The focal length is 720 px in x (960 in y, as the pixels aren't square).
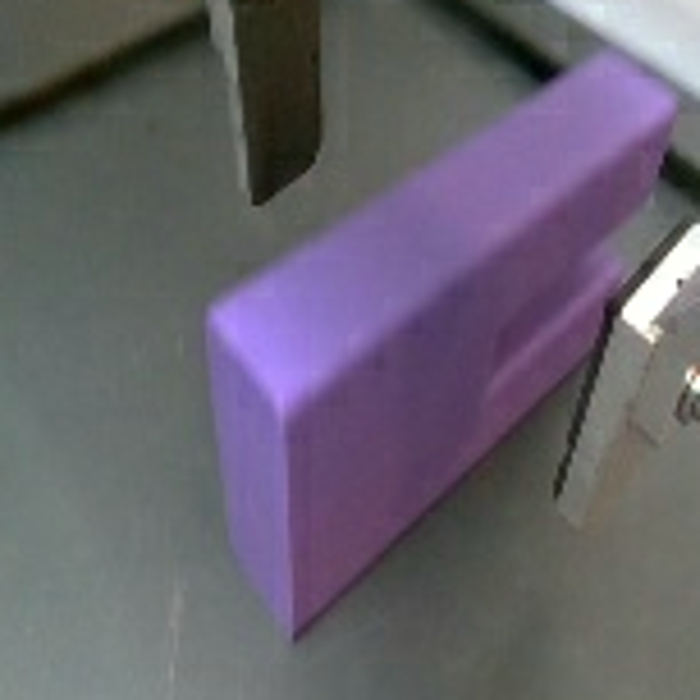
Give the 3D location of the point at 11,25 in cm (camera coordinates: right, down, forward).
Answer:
(-9.7, -7.0, 21.6)

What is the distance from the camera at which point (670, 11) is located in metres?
0.068

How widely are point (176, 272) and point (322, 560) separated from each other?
0.285 ft

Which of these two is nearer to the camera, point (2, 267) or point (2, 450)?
point (2, 450)

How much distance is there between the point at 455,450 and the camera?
14.7 cm

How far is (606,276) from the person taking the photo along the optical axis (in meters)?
0.167

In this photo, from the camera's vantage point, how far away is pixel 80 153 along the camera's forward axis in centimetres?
21.6

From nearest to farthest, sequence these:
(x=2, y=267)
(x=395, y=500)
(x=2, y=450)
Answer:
(x=395, y=500) < (x=2, y=450) < (x=2, y=267)

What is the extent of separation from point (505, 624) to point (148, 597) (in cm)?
7.1

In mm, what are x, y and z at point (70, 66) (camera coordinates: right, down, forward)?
(-84, -63, 224)

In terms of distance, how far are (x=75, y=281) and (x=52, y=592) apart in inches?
2.71

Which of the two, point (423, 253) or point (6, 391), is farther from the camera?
point (6, 391)

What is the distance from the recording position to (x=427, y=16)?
26.9cm

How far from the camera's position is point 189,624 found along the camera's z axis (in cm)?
13.7

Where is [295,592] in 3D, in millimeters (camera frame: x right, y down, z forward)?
(-10, 33, 126)

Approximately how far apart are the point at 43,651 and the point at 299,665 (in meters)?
0.049

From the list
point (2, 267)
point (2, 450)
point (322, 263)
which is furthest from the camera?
point (2, 267)

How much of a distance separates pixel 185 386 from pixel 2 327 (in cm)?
4.8

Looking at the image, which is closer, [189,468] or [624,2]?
[624,2]

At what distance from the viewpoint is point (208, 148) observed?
22.0 centimetres

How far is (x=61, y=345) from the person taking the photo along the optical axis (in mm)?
175

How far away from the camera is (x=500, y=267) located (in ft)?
0.407

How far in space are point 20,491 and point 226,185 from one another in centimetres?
8.9
